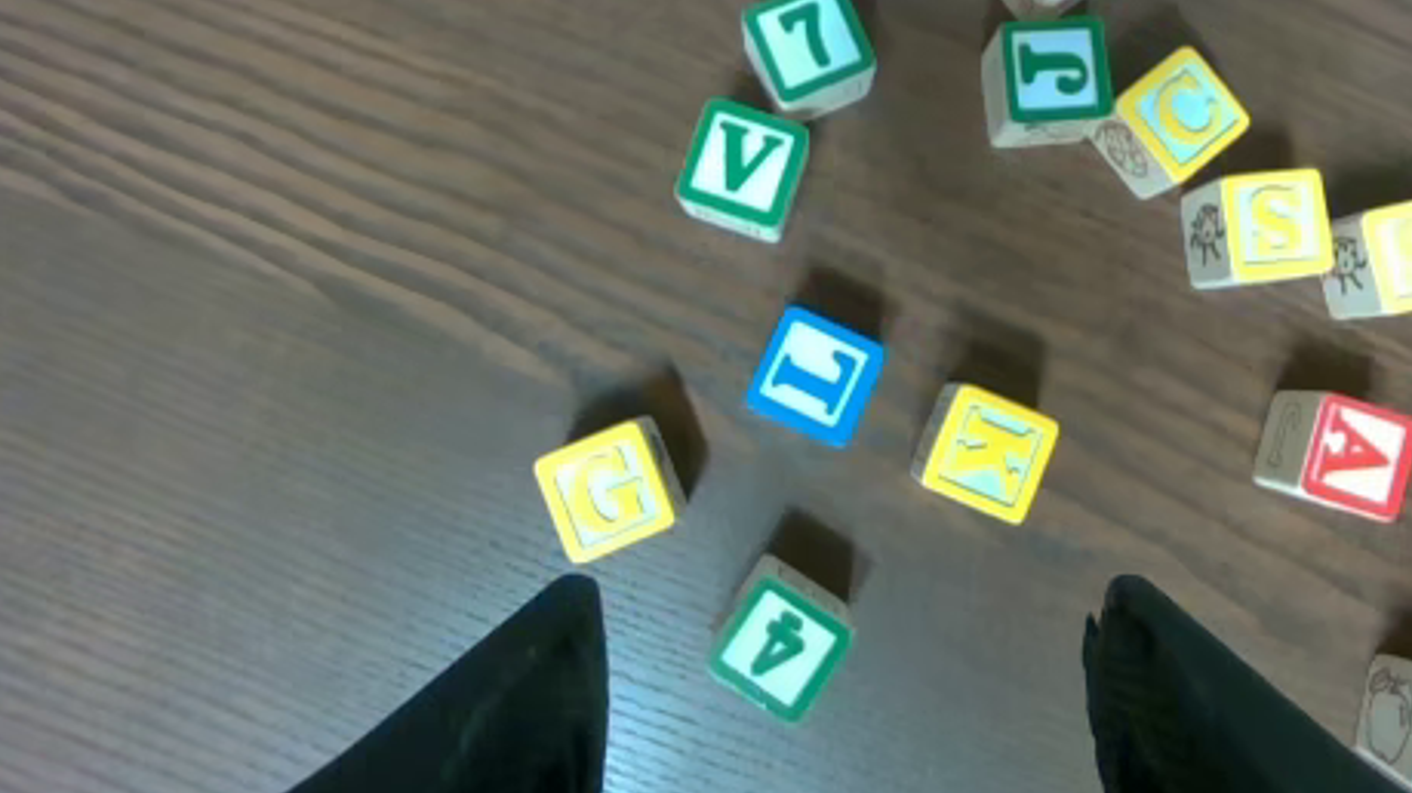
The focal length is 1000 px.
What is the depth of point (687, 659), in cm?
29.3
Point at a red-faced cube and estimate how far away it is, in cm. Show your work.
Location: (1336, 450)
Opposite edges: (1323, 501), (1352, 401)
Apparent span = √((1352 − 1323)² + (501 − 401)²) = 104 px
Physical span ≈ 2.9 cm
Depth = focal length × physical span / apparent span = 1000 × 2.9 / 104 = 27.9 cm
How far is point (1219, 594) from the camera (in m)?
0.302
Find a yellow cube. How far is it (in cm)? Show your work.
Location: (610, 490)
Opposite edges: (553, 513), (669, 465)
Apparent span = √((669 − 553)² + (513 − 465)²) = 126 px
Physical span ≈ 3.3 cm
Depth = focal length × physical span / apparent span = 1000 × 3.3 / 126 = 26.2 cm
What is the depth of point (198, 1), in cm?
30.4
